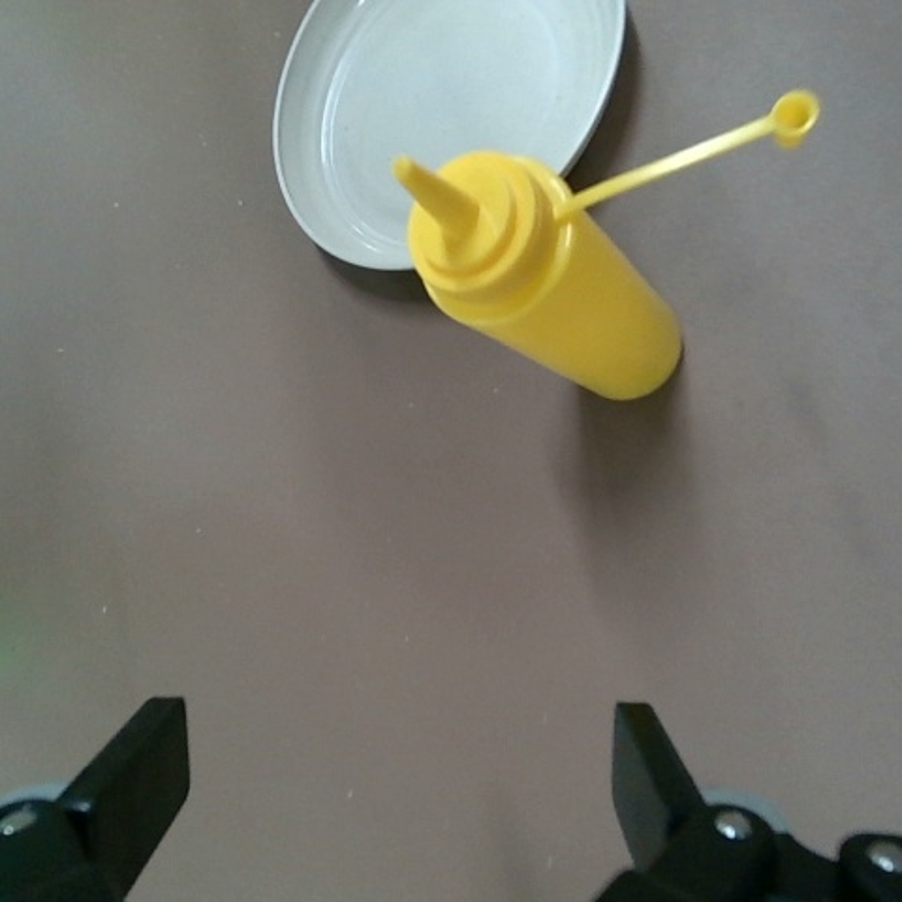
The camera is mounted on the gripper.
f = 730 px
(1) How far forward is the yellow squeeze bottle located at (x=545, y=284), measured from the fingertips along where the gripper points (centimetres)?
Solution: 4.0 centimetres.
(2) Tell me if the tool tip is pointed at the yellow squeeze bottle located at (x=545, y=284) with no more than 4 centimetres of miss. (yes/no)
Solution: No.
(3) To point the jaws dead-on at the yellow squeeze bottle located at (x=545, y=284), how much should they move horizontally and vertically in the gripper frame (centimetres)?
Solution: Right: 3.5 centimetres, up: 10.1 centimetres.
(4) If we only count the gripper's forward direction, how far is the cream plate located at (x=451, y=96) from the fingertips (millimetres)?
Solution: 233 millimetres.
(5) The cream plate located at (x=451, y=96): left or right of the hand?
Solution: Right.
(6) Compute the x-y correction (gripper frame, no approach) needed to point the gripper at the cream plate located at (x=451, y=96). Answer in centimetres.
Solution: Right: 1.1 centimetres, up: 21.7 centimetres.
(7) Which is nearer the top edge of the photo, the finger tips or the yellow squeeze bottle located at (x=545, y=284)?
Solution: The yellow squeeze bottle located at (x=545, y=284).
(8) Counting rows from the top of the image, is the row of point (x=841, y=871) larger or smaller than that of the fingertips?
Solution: Larger.
